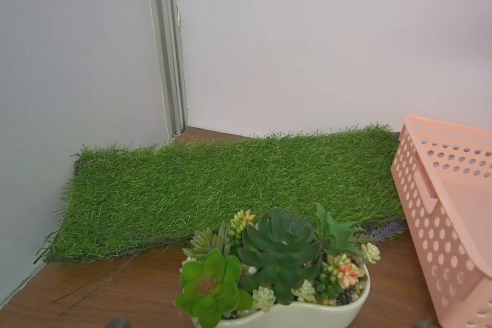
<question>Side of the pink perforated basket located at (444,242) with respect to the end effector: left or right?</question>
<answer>Right</answer>
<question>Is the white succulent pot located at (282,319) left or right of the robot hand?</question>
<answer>Right</answer>
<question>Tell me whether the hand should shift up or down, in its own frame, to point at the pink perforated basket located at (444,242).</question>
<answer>Down</answer>
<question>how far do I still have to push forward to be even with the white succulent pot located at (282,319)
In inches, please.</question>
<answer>3.7 inches</answer>
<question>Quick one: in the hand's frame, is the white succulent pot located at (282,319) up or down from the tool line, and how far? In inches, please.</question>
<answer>5.2 inches down</answer>
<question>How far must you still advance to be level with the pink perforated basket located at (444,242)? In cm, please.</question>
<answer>13.7 centimetres</answer>
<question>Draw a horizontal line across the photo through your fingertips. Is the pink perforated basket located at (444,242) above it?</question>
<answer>Yes</answer>
